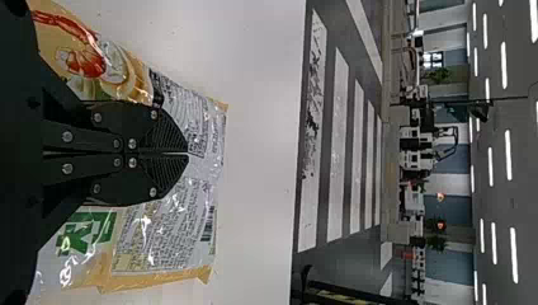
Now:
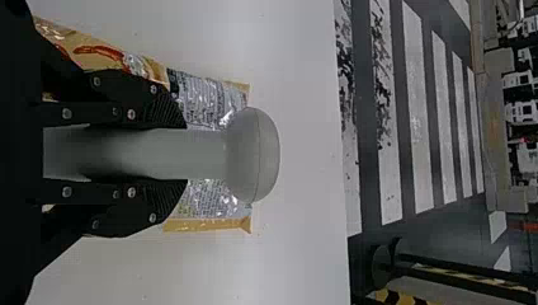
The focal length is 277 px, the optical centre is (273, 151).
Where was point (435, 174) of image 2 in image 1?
[345, 206]
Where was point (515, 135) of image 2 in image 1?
[405, 178]
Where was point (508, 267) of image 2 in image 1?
[389, 292]
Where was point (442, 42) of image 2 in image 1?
[361, 90]
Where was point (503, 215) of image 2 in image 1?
[390, 245]
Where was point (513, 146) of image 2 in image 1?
[402, 187]
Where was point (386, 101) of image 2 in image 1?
[314, 133]
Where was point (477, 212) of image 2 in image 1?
[373, 242]
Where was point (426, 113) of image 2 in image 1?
[344, 150]
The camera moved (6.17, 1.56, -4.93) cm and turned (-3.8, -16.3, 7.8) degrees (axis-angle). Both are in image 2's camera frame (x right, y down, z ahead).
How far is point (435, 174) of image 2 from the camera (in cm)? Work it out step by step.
Match in image 1: (345, 206)
Lens distortion: small
Corrected for the turn = (345, 206) rotated by (3.8, 16.3, -7.8) degrees = (444, 176)
Disparity in x = 444 - 435 = 9 px, too small to triangulate
Depth by eye ≈ 321.6 cm
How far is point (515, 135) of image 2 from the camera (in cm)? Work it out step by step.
Match in image 1: (405, 178)
Lens distortion: small
Corrected for the turn = (405, 178) rotated by (3.8, 16.3, -7.8) degrees = (522, 135)
Disparity in x = 522 - 515 = 7 px, too small to triangulate
Depth by eye ≈ 726.8 cm
